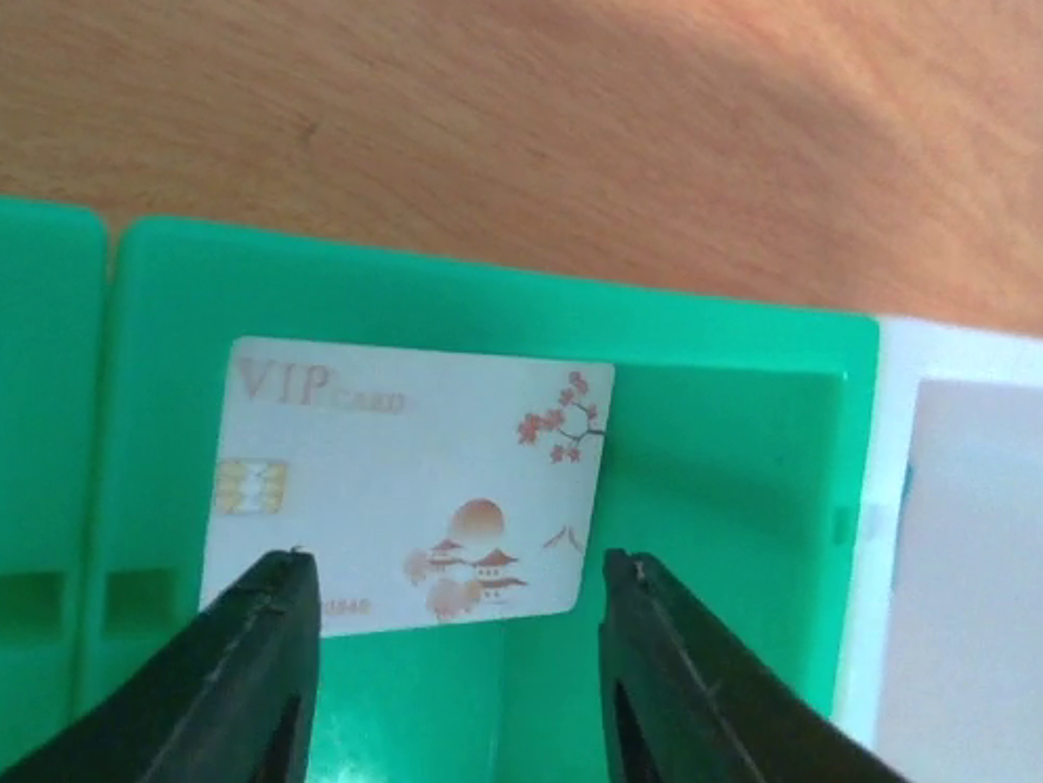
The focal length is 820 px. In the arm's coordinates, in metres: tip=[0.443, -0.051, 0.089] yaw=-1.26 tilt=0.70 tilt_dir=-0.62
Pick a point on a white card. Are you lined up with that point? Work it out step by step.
White card: at (433, 475)
Where the gripper would land, going straight down: (292, 493)
Offset right in the image ≈ 0.027 m
Offset up in the image ≈ -0.001 m
Image right, in the arm's axes = (cos(yaw), sin(yaw)) = (cos(-1.26), sin(-1.26)) = (0.306, -0.952)
Image up, in the arm's axes = (-sin(yaw), cos(yaw)) = (0.952, 0.306)
Move = offset right · image right + offset up · image up = 0.027 · (0.306, -0.952) + (-0.001) · (0.952, 0.306) = (0.007, -0.026) m
Target = tip + move = (0.443, -0.051) + (0.007, -0.026) = (0.450, -0.077) m
Length of the move = √(0.007² + (-0.026)²) = 0.027 m
Lined up (within 0.02 m)? 0.027 ≥ 0.02, so no
